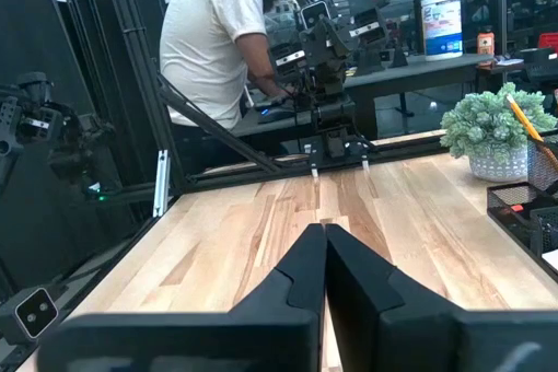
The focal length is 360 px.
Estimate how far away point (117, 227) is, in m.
2.46
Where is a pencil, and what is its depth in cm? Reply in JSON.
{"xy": [522, 118], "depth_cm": 46.0}
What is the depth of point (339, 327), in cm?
8.4
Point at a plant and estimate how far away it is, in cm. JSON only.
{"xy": [486, 131], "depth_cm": 50.3}
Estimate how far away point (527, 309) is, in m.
0.31
